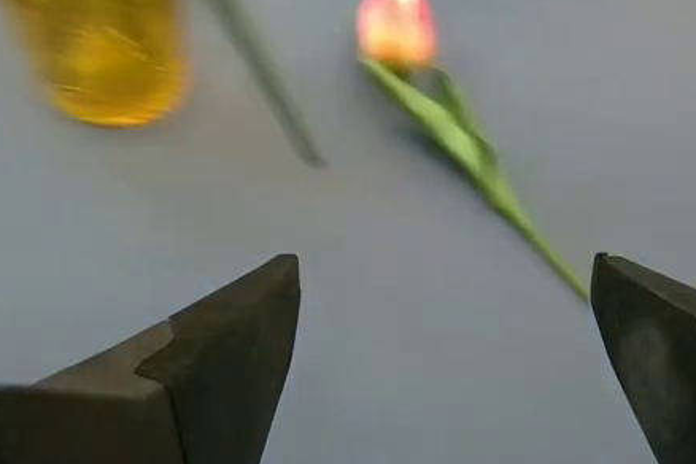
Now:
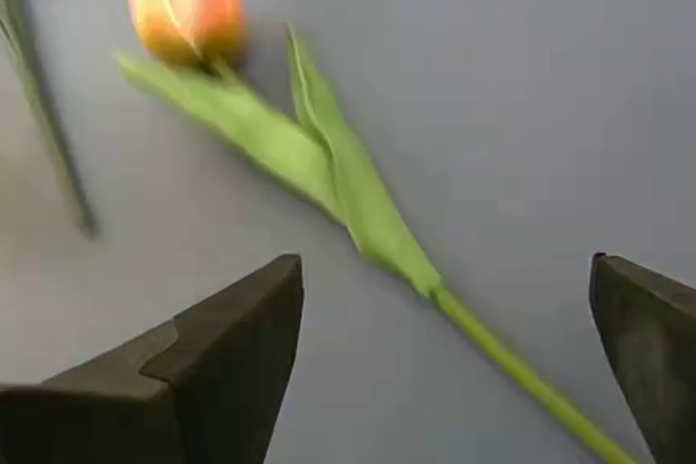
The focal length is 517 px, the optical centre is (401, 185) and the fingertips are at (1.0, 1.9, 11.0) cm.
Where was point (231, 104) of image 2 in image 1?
[427, 103]
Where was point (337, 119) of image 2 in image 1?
[479, 127]
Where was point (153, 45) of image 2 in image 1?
[384, 58]
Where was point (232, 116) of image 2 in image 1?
[428, 110]
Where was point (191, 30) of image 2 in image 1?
[416, 54]
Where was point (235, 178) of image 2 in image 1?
[411, 152]
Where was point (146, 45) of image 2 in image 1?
[377, 57]
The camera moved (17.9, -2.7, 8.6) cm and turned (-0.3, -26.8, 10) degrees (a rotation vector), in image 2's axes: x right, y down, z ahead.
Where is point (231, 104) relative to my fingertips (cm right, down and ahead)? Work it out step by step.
In image 1: (427, 103)
Lens distortion: small
With the camera's turn undone = (427, 103) rotated by (0.3, 26.8, -10) degrees = (676, 61)
Disparity in x = 676 - 231 = 445 px
Pixels from centre = 676 - 401 = 275 px
Depth = (focal length * move right - pixels from centre * move ahead) / disparity = (517 * 17.9 - 275 * 8.6) / 445 = (9254.3 - 2365) / 445 = 6889.3 / 445 = 15.5 cm
Right of the camera = (x - centre x) * depth / focal length = (231 - 401) * 15.5 / 517 = -5.1 cm
Down from the camera = (y - centre y) * depth / focal length = (104 - 185) * 15.5 / 517 = -2.4 cm
Offset = (right, down, depth) - fingertips = (-5.1, -2.4, 15.5) - (1.0, 1.9, 11.0) = (-6.1, -4.3, 4.5) cm
Would closing now pinch that exact spot? no
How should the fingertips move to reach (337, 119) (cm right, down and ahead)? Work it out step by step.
In image 1: (479, 127)
Lens distortion: small
With the camera's turn undone = (479, 127) rotated by (0.3, 26.8, -10) degrees = (751, 72)
Disparity in x = 751 - 337 = 414 px
Pixels from centre = 751 - 401 = 350 px
Depth = (focal length * move right - pixels from centre * move ahead) / disparity = (517 * 17.9 - 350 * 8.6) / 414 = (9254.3 - 3010) / 414 = 6244.3 / 414 = 15.1 cm
Right of the camera = (x - centre x) * depth / focal length = (337 - 401) * 15.1 / 517 = -1.9 cm
Down from the camera = (y - centre y) * depth / focal length = (119 - 185) * 15.1 / 517 = -1.9 cm
Offset = (right, down, depth) - fingertips = (-1.9, -1.9, 15.1) - (1.0, 1.9, 11.0) = (-2.9, -3.8, 4.1) cm
Would closing now pinch that exact spot? no
